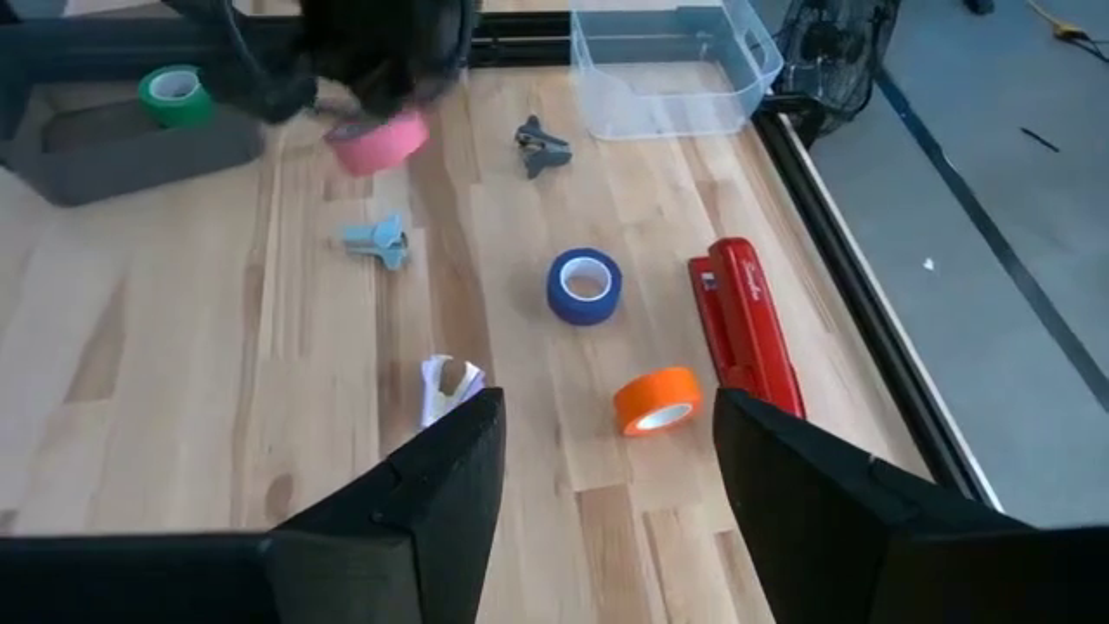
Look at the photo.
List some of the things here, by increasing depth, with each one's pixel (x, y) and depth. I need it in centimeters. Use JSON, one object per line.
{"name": "orange tape roll", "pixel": [667, 397], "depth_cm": 37.7}
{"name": "red stapler", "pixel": [747, 347], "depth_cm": 42.0}
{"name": "gray plastic bin", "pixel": [77, 156], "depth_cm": 44.0}
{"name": "light blue clamp", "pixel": [385, 240], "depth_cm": 45.9}
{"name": "blue tape roll", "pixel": [593, 264], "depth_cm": 47.4}
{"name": "dark gray clamp", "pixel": [539, 149], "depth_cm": 54.5}
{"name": "clear plastic bin", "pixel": [640, 70], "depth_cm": 65.2}

